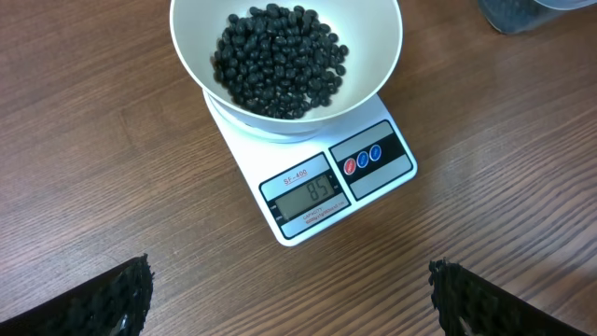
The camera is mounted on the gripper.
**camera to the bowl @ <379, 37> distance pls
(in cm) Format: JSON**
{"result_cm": 24.6}

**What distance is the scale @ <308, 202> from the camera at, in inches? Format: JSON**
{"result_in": 10.7}

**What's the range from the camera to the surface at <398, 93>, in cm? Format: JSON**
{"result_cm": 32.8}

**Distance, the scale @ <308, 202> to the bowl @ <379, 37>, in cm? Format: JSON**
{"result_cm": 15.0}

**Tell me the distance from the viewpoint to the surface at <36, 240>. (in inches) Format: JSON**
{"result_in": 10.2}

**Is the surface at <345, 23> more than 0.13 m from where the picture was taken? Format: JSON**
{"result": true}

